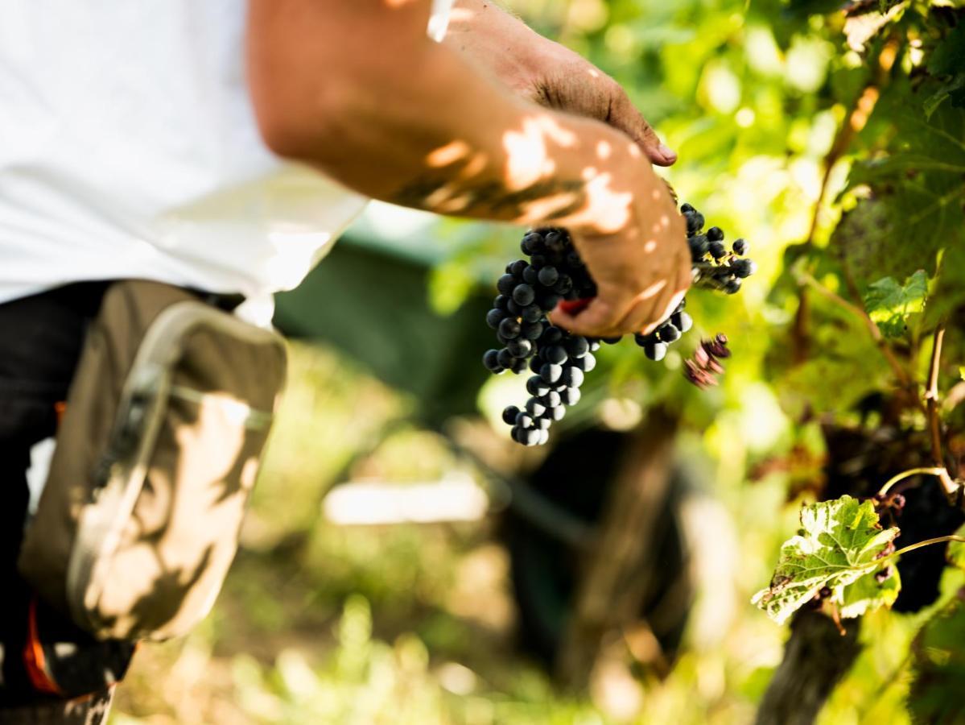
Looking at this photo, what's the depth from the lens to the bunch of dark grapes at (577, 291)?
37.2 inches.
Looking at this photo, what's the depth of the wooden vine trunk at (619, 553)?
83.2 inches.
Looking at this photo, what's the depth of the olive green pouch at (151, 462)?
36.2 inches.
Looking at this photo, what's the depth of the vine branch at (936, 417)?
39.7 inches.
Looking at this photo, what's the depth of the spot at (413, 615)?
98.9 inches.
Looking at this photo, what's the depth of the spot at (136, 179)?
34.3 inches.
